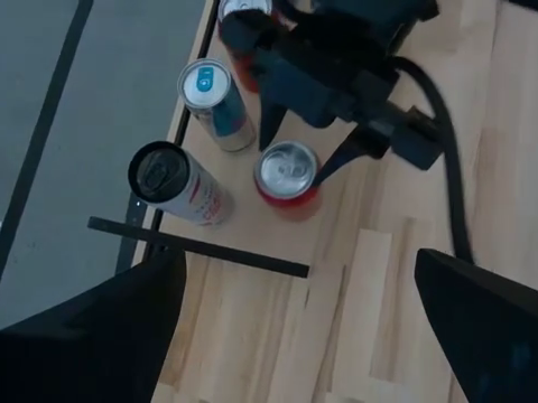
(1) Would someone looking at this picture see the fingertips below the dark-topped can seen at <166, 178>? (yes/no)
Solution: Yes
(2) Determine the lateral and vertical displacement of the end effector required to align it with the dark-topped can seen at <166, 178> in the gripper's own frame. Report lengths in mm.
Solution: 104 mm to the left, 27 mm down
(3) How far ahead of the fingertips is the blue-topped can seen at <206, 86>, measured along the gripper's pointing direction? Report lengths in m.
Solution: 0.258 m
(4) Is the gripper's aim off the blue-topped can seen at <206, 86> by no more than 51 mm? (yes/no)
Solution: No
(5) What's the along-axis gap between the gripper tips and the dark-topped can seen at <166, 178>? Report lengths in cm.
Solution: 19.4 cm
